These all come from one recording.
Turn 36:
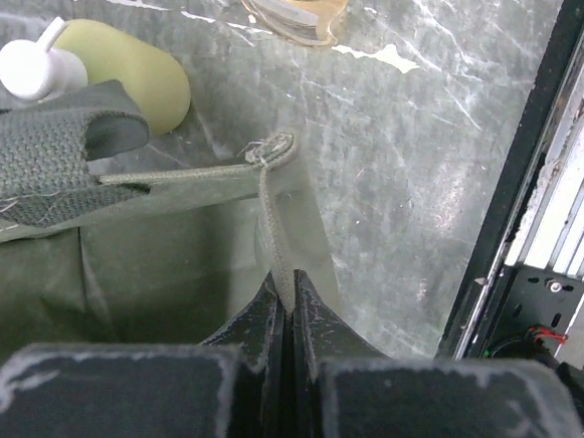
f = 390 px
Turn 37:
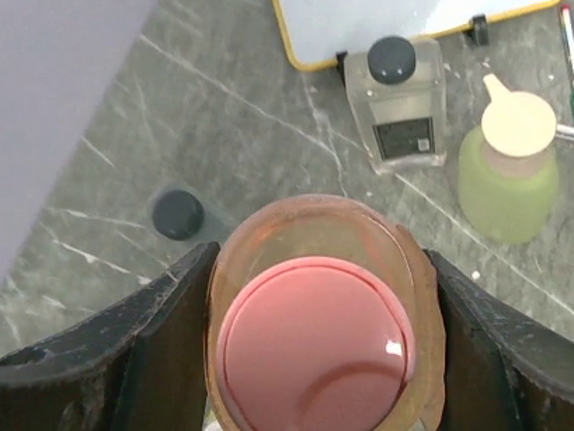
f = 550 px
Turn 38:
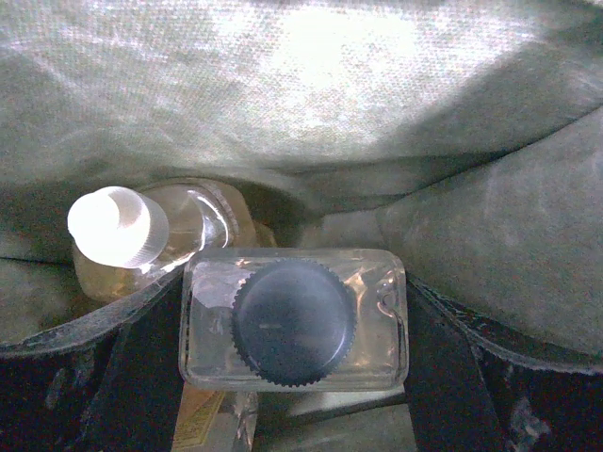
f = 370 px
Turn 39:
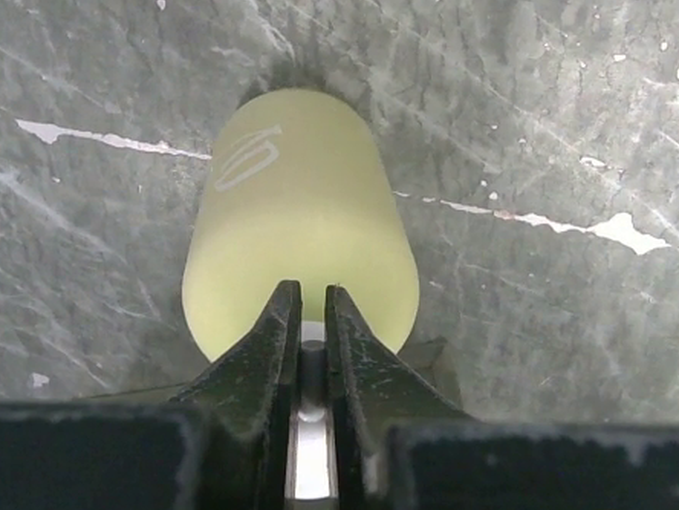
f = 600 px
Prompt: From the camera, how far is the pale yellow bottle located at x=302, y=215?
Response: about 0.166 m

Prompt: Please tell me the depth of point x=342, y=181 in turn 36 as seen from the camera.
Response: about 0.378 m

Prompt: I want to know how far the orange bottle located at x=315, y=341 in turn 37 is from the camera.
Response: about 0.107 m

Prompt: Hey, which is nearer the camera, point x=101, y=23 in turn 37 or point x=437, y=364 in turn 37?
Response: point x=437, y=364 in turn 37

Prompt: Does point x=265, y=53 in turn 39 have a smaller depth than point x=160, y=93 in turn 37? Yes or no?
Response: yes

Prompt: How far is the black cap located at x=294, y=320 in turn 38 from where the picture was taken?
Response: about 0.095 m

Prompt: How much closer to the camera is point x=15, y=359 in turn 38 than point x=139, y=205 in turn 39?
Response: 0.256 m

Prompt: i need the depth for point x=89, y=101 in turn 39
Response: about 0.278 m

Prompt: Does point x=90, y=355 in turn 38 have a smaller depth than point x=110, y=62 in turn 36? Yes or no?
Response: yes

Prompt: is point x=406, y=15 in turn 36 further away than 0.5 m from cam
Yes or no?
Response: no

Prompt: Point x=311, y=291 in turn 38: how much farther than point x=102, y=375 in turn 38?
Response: about 0.023 m

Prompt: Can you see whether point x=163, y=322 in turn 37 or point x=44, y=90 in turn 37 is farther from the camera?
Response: point x=44, y=90 in turn 37

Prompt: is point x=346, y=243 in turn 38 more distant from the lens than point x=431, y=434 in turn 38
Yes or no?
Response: yes

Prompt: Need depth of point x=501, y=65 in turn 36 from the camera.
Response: about 0.345 m

